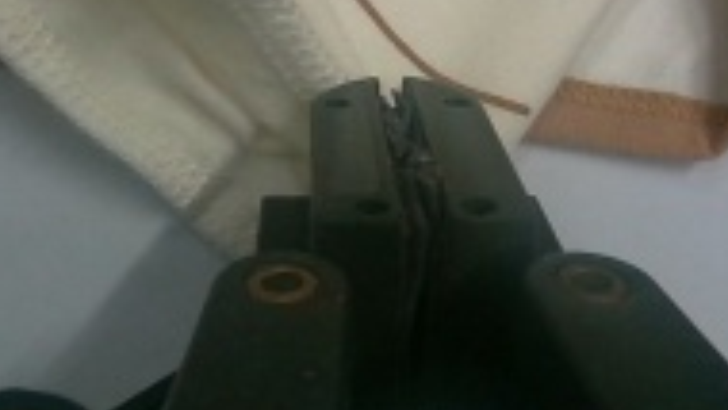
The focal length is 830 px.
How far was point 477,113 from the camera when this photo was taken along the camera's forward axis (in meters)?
0.09

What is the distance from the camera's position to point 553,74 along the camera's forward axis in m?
0.12

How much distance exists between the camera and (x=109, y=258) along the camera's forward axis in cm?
10.1

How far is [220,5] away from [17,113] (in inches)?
1.31

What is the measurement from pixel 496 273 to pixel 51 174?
5.8cm

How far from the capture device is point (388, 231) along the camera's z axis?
0.242 feet

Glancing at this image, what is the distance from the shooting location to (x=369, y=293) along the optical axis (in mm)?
75

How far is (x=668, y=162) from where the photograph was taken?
0.413 ft

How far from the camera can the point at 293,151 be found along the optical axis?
0.311ft

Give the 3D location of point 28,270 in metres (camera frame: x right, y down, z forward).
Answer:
(-0.040, 0.008, 0.098)

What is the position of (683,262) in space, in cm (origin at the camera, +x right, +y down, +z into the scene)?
(4.5, 0.8, 12.3)

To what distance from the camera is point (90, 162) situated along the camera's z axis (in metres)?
0.10

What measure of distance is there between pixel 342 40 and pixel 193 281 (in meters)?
0.04

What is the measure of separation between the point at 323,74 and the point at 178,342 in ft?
0.12

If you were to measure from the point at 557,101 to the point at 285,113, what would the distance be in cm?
4.8

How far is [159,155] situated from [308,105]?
0.02m

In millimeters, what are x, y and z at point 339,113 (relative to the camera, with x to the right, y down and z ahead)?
(-3, -10, 88)

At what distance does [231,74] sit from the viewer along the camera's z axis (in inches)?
3.62
